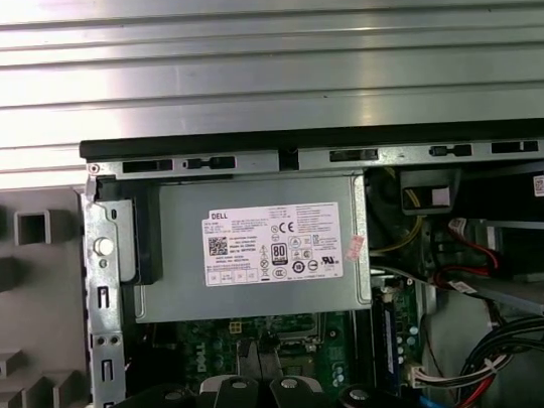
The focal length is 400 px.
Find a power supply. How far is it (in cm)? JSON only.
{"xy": [254, 254], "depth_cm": 22.4}
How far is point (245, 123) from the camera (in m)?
0.39
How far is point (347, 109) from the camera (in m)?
0.39
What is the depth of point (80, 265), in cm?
37.5
